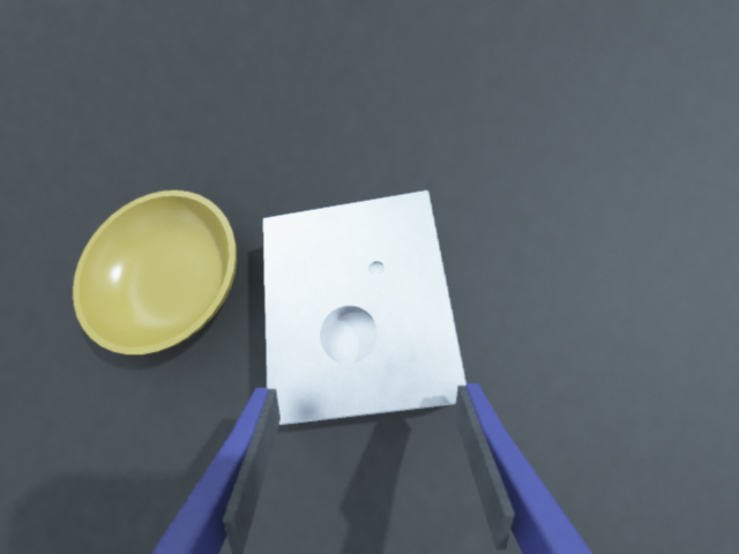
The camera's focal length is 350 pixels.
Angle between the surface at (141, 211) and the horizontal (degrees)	66
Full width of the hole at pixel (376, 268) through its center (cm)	0.7
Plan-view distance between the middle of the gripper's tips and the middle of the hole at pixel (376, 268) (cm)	5.2
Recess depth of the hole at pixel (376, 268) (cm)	0.3
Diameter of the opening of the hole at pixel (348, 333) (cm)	2.3
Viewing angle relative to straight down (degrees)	19
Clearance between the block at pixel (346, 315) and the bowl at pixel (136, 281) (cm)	1.6
